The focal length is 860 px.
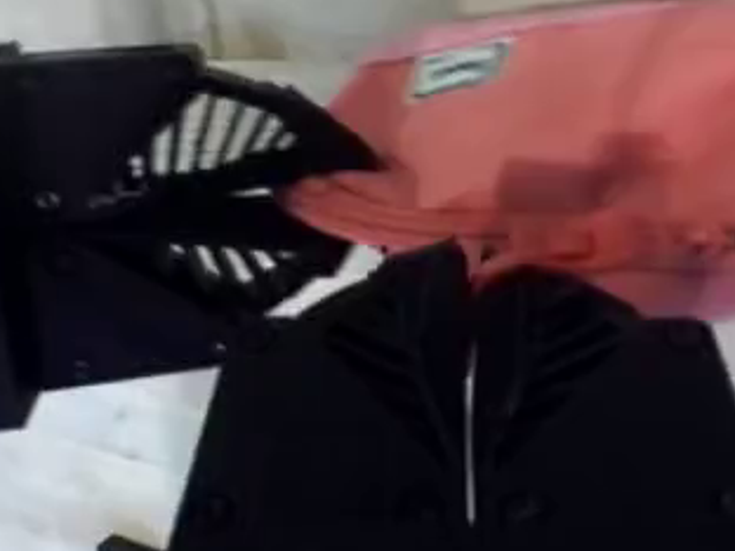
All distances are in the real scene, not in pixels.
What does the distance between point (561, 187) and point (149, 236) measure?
111 mm

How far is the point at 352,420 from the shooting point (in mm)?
130

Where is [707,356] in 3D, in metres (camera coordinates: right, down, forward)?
(0.055, 0.013, 0.135)

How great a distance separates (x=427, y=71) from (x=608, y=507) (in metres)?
0.186

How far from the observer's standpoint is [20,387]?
22.9cm

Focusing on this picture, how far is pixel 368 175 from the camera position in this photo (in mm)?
251

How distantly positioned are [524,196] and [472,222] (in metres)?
0.016

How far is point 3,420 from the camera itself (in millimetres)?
228

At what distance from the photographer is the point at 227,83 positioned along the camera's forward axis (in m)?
0.230

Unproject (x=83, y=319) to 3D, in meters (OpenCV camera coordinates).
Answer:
(-0.073, 0.011, 0.236)

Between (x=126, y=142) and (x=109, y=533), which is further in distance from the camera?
(x=109, y=533)

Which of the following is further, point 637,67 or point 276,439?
point 637,67

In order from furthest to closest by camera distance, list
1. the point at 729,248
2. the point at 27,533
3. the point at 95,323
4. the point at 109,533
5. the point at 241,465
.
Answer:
the point at 27,533, the point at 109,533, the point at 95,323, the point at 729,248, the point at 241,465

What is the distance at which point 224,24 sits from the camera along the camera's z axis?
1.208ft

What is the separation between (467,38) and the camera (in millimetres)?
271

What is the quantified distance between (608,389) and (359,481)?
0.134 ft

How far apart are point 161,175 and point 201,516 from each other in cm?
13.7

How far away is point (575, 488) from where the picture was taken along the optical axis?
0.114m

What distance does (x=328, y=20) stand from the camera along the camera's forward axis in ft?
1.113

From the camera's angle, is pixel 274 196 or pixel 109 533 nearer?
pixel 274 196

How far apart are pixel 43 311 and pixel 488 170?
0.122 metres

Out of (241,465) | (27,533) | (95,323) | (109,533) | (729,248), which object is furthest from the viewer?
(27,533)

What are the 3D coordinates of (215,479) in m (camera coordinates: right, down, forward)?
(-0.020, 0.028, 0.123)
